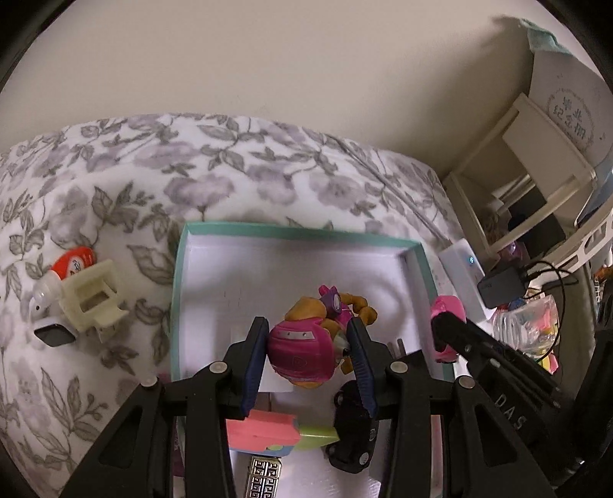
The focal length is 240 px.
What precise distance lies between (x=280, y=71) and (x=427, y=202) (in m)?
0.299

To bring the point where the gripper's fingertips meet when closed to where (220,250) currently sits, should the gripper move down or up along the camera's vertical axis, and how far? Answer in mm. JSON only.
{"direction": "up", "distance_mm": 45}

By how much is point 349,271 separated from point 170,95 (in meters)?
0.342

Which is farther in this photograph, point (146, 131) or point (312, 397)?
point (146, 131)

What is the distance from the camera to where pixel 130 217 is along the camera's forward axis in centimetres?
17.1

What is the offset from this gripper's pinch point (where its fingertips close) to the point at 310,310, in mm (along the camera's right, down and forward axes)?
(3, -12, -16)

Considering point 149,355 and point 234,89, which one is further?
point 234,89

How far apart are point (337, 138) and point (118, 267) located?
0.332 metres

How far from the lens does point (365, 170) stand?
306mm

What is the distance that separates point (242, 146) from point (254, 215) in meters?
0.107

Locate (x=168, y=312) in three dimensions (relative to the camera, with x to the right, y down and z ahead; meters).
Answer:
(-0.105, 0.037, 0.155)

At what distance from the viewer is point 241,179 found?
229 mm

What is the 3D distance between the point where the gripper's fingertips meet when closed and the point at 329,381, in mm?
72

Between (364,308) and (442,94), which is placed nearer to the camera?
(364,308)

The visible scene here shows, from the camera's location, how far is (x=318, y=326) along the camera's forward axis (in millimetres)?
105

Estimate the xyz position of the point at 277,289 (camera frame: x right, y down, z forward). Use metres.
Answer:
(-0.022, 0.021, 0.189)

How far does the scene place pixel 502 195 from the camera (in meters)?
0.520

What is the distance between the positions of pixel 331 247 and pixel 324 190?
0.261 feet

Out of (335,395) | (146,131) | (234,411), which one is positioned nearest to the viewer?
(234,411)

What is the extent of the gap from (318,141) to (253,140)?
96 millimetres

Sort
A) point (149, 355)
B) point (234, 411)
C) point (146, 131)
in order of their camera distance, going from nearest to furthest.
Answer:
1. point (234, 411)
2. point (149, 355)
3. point (146, 131)

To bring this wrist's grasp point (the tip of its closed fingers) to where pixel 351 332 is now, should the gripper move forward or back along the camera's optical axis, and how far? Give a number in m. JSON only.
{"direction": "back", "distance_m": 0.023}

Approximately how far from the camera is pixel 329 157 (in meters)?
0.294

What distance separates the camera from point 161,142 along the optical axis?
218 millimetres

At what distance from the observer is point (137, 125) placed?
219mm

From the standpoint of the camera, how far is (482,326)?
25.9 cm

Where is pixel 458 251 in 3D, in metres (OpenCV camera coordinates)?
(0.199, -0.016, 0.261)
